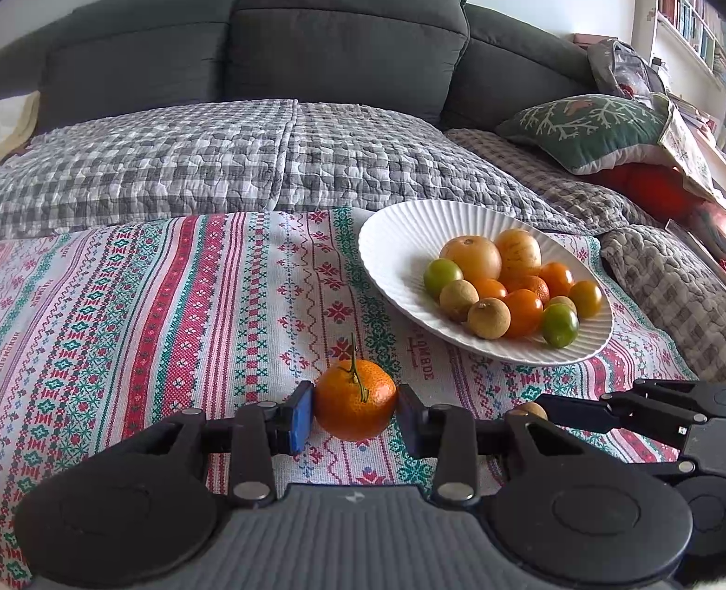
Question: Which one is farther, camera-wise: the surface at (x=159, y=327) or the surface at (x=288, y=172)?
Answer: the surface at (x=288, y=172)

Question: Tell me which of the surface at (x=206, y=443) and the surface at (x=429, y=312) sits nearer to the lens.
Answer: the surface at (x=206, y=443)

Question: Work out how far the surface at (x=357, y=299) is from the camera's viewpoint. I need it in millimetres.
Answer: 241 mm

Question: I want to know how far the surface at (x=78, y=231) is from the camera. I need it in millimetres.
Answer: 276 mm

Question: depth of the surface at (x=174, y=151)
I need it in millimetres.
Answer: 317 mm

Question: How far is the surface at (x=78, y=231) from the surface at (x=206, y=443)? I need it in millimetres.
Answer: 344 mm

